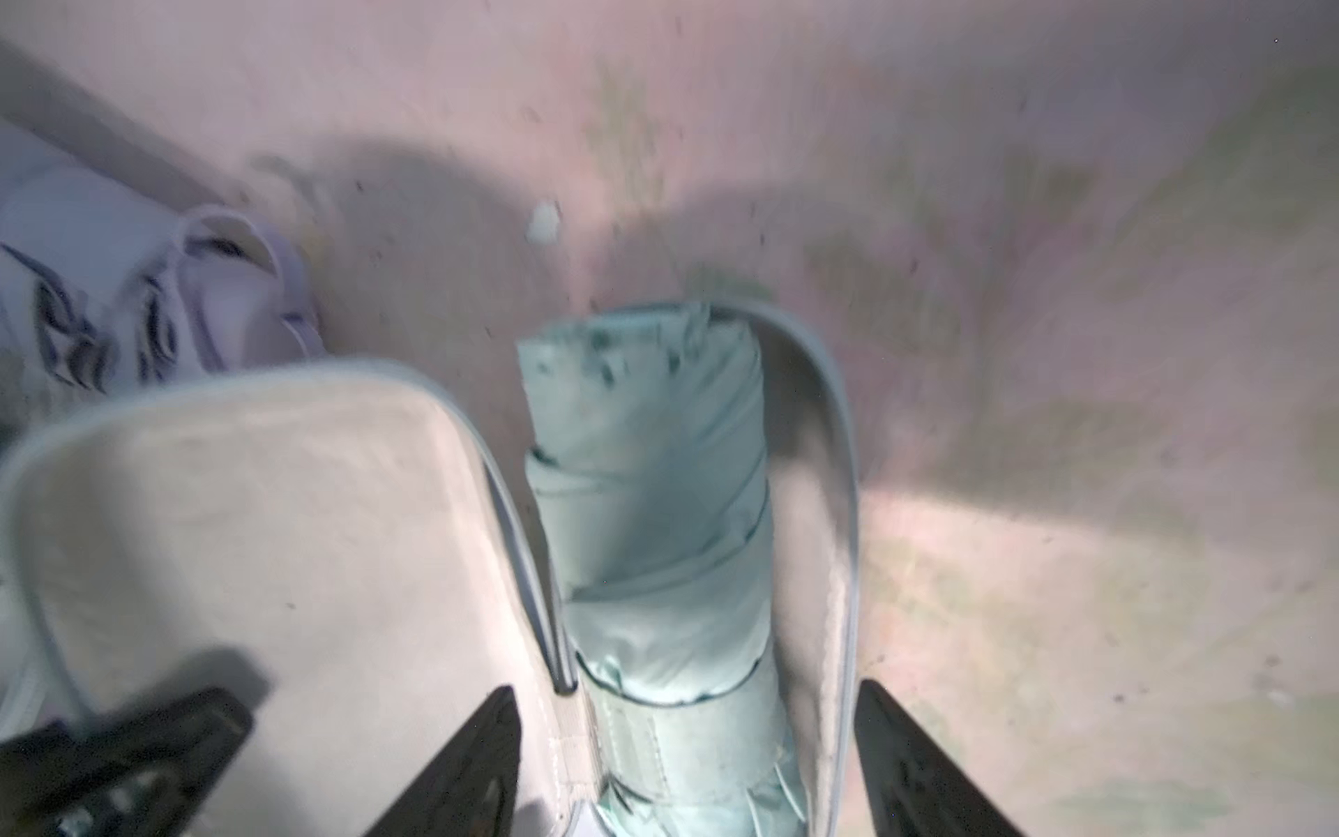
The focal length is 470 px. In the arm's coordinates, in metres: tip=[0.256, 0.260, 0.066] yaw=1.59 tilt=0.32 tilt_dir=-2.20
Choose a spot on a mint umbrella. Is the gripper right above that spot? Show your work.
Mint umbrella: at (652, 492)
Going straight down, the gripper lands at: (690, 666)
Gap right in the image ≈ -0.008 m
Gap up in the image ≈ 0.038 m
Image right, in the arm's axes = (cos(yaw), sin(yaw)) = (cos(1.59), sin(1.59)) = (-0.019, 1.000)
Image up, in the arm's axes = (-sin(yaw), cos(yaw)) = (-1.000, -0.019)
Move = gap right × image right + gap up × image up = -0.008 × (-0.019, 1.000) + 0.038 × (-1.000, -0.019) = (-0.038, -0.009) m
Goal = tip + move = (0.256, 0.260) + (-0.038, -0.009) = (0.218, 0.251) m
Distance to move = √((-0.038)² + (-0.009)²) = 0.039 m
Lined up (within 0.02 m)? 0.039 ≥ 0.02, so no
